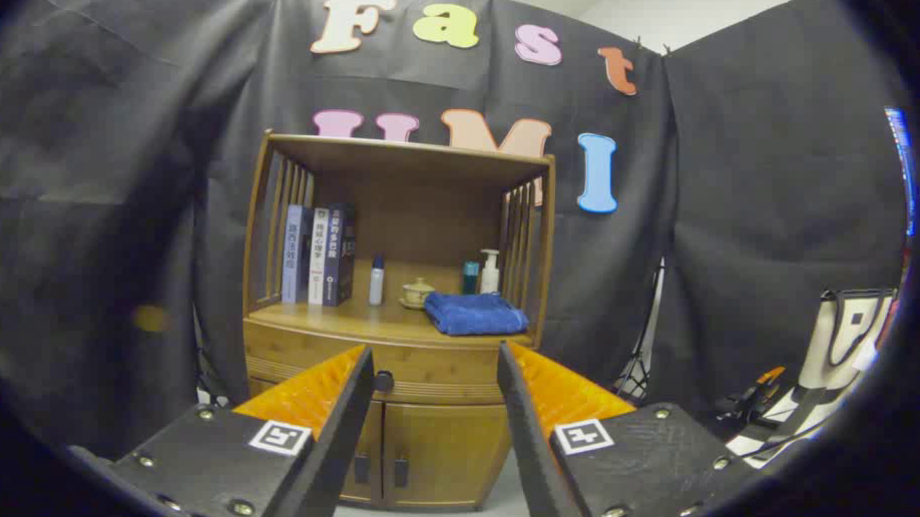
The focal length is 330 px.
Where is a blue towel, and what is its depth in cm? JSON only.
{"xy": [481, 314], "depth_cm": 60.5}
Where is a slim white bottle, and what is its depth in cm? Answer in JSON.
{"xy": [379, 272], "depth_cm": 79.7}
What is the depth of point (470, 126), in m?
0.963
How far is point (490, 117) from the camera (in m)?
0.979
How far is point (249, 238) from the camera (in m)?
0.524
